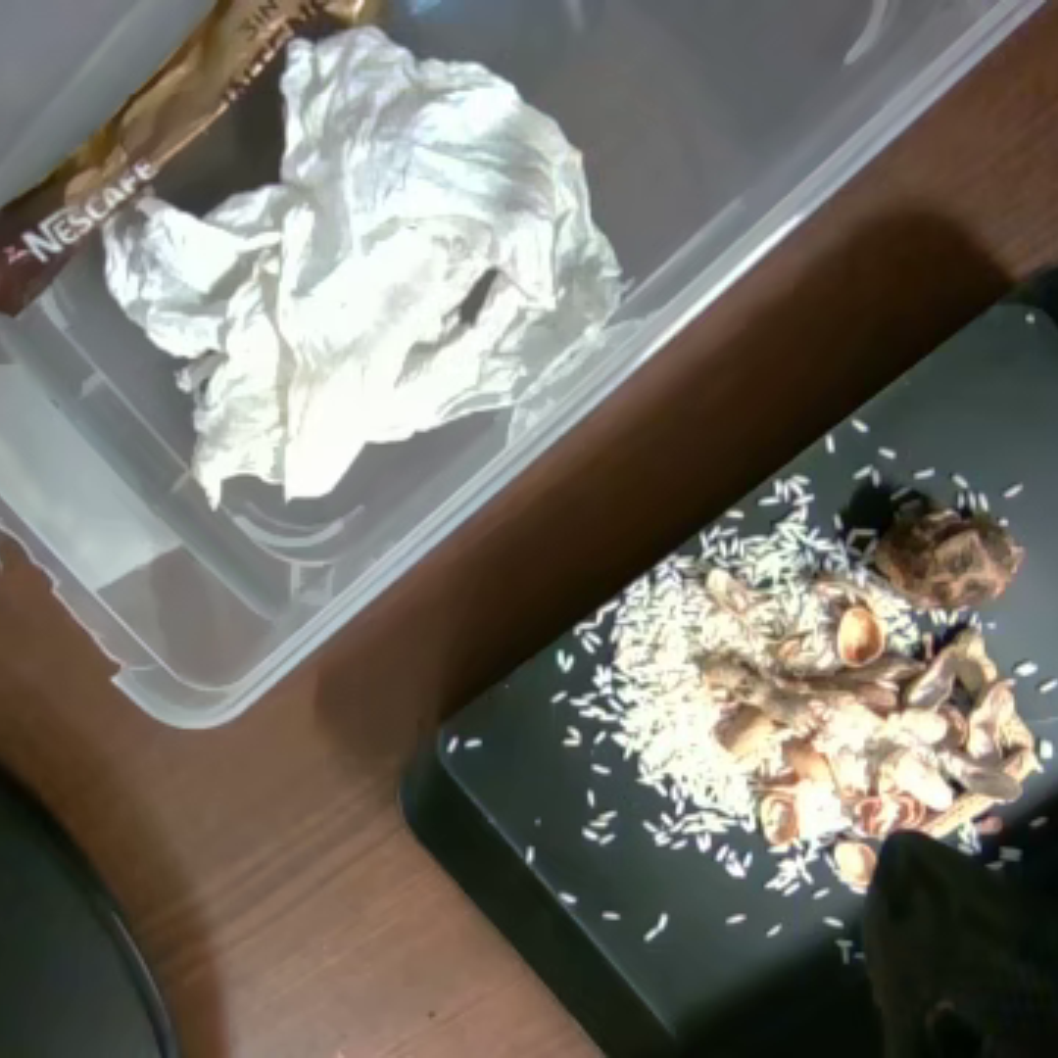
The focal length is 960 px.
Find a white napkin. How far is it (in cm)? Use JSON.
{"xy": [304, 292], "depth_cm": 28.9}
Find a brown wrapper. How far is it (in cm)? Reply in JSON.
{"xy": [10, 260], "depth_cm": 29.9}
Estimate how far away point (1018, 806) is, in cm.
32.5
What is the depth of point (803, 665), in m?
0.323
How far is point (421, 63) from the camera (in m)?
0.280
